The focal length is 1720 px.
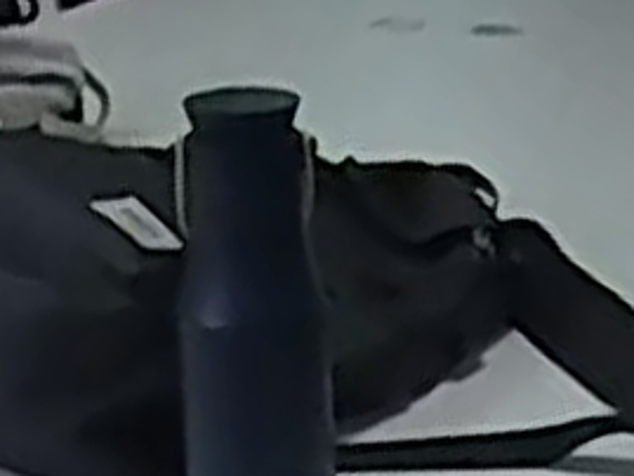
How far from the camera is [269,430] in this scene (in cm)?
83.1

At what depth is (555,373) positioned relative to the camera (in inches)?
40.32

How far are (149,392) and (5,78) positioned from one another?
846 millimetres

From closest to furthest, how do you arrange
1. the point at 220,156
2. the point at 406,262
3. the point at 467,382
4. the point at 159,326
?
the point at 220,156 < the point at 159,326 < the point at 467,382 < the point at 406,262

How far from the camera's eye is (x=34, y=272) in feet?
3.057

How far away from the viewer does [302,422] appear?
0.844 m

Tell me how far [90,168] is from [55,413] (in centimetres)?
16.9

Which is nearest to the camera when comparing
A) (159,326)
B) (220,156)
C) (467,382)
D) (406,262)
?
(220,156)

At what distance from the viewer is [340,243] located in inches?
47.56

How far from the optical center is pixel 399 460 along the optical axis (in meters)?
0.920

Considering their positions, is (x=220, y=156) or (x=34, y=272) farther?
(x=34, y=272)

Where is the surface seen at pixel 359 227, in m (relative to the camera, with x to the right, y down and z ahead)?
(0.031, -0.008, 1.246)

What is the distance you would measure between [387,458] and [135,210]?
201 millimetres

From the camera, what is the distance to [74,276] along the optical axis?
93.2 centimetres

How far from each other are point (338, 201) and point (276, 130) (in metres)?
0.467

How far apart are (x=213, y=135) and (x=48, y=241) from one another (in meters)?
0.184

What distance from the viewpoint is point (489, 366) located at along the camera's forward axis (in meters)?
1.034

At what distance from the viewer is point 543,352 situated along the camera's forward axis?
1062mm

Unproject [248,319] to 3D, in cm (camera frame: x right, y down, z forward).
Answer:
(-3.2, 3.8, 81.3)

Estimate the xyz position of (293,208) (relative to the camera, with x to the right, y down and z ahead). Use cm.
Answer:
(-1.1, -1.4, 81.9)

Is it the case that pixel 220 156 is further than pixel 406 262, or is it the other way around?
pixel 406 262

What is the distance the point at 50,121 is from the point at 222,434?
0.871 metres

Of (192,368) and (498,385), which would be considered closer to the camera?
(192,368)
